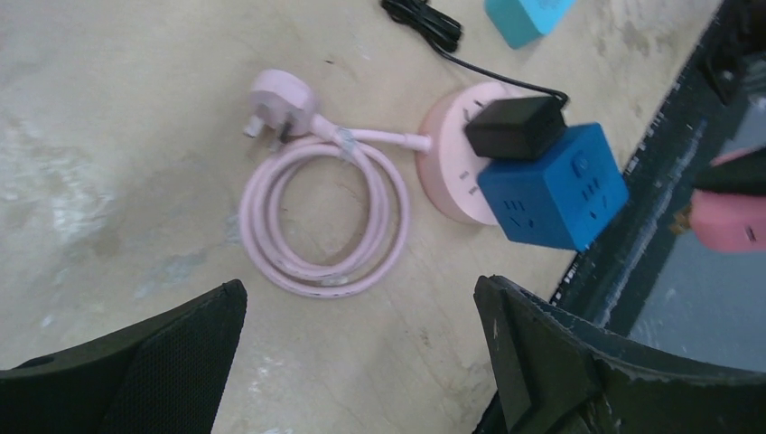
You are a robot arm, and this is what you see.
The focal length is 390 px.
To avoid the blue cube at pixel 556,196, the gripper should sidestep left.
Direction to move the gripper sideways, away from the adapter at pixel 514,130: left.
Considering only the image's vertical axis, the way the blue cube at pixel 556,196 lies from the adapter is down.
